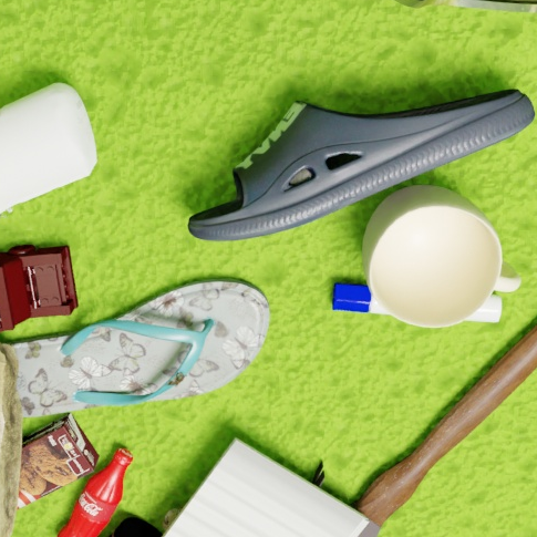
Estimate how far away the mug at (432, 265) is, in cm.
78.5
